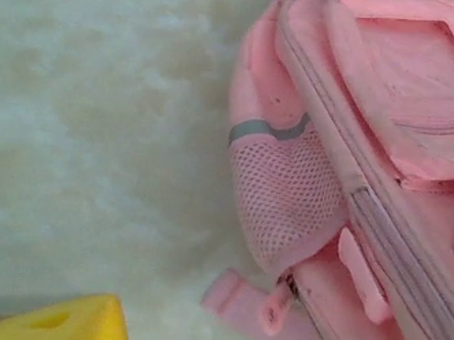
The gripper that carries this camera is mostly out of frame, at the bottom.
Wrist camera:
Input: Along the gripper's forward direction, how far do the fingertips have left to the backpack near x=451, y=130? Reply in plain English.
Output: 19.1 centimetres or so.
Input: Is the gripper more to the left than the grey piped strip near x=248, y=127 is?
Output: No
Input: The backpack near x=451, y=130, relative to the gripper: left side or right side? Reply in plain English.
Output: Right, I think.
Input: How deep is the grey piped strip near x=248, y=127 relative to the fingertips, in the gripper's pointing direction? Reply in plain English.
Output: I'd say 19.2 centimetres.
